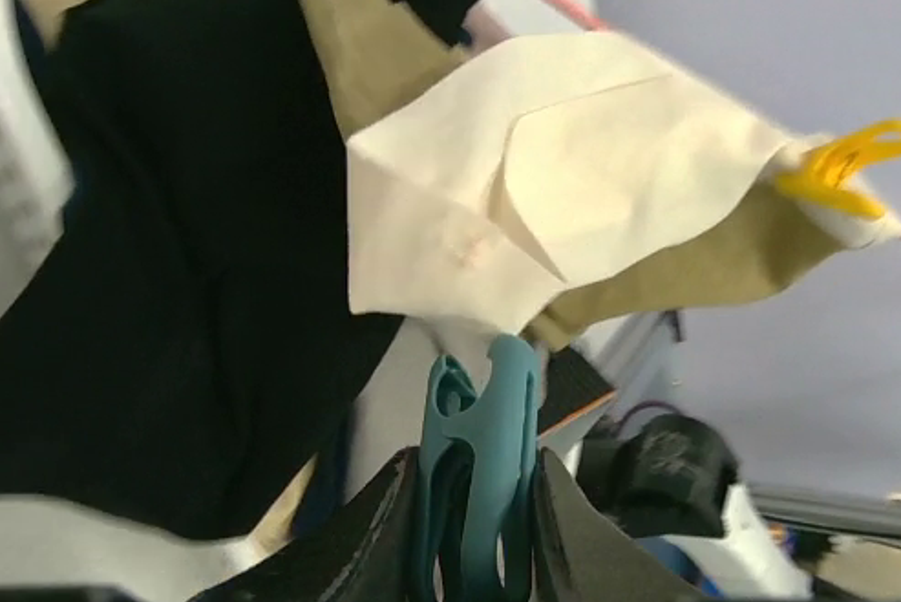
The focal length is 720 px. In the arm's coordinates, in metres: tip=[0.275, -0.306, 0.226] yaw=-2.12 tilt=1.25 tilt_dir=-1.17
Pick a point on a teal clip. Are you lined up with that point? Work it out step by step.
Teal clip: at (477, 456)
Spot straight below the gripper: (165, 434)
Offset right in the picture ≈ -0.020 m, after correcting for the viewing angle (in raw pixels, the point is right of the landing spot)
Offset up in the picture ≈ 0.004 m
Picture right, in the arm's axes = (cos(yaw), sin(yaw)) = (cos(-2.12), sin(-2.12)) = (-0.522, -0.853)
Picture up, in the arm's axes = (-sin(yaw), cos(yaw)) = (0.853, -0.522)
Move = offset right * picture right + offset up * picture up = -0.020 * (-0.522, -0.853) + 0.004 * (0.853, -0.522) = (0.014, 0.015) m
Goal = tip + move = (0.275, -0.306) + (0.014, 0.015) = (0.289, -0.291) m
Length of the move = sqrt(0.014^2 + 0.015^2) = 0.021 m
Lined up (within 0.02 m)? 0.021 >= 0.02, so no
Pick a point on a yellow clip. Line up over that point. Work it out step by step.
Yellow clip: at (843, 158)
Spot straight below the gripper: (165, 434)
Offset right in the picture ≈ 0.140 m
Offset up in the picture ≈ 0.093 m
Picture right, in the arm's axes = (cos(yaw), sin(yaw)) = (cos(-2.12), sin(-2.12)) = (-0.522, -0.853)
Picture up, in the arm's axes = (-sin(yaw), cos(yaw)) = (0.853, -0.522)
Move = offset right * picture right + offset up * picture up = 0.140 * (-0.522, -0.853) + 0.093 * (0.853, -0.522) = (0.006, -0.168) m
Goal = tip + move = (0.275, -0.306) + (0.006, -0.168) = (0.281, -0.474) m
Length of the move = sqrt(0.006^2 + (-0.168)^2) = 0.168 m
Lined up before moving (within 0.02 m)? 0.168 >= 0.02, so no
